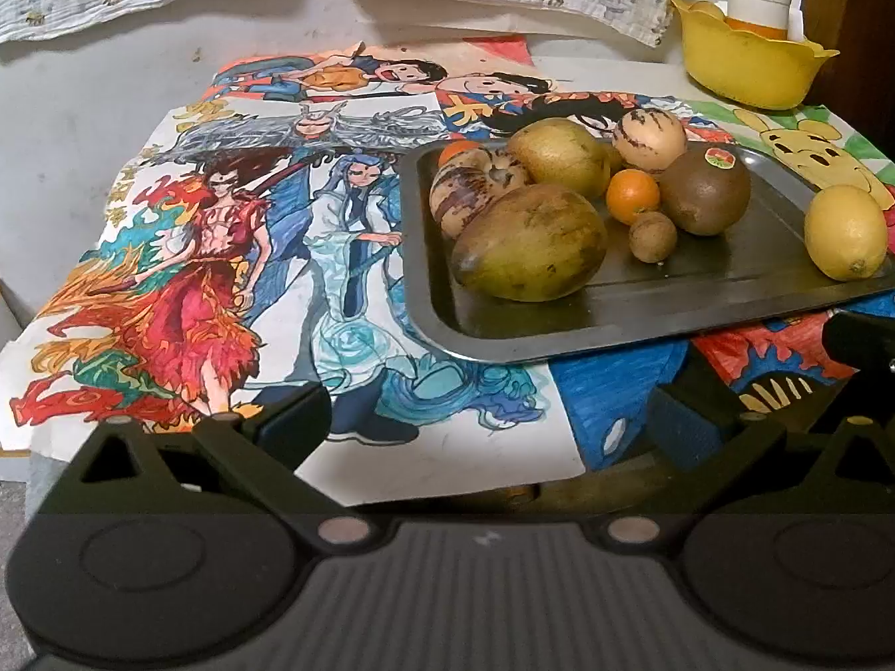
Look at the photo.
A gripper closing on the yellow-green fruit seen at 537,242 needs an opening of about 6.5 centimeters.
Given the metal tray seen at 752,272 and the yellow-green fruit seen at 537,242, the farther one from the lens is the metal tray.
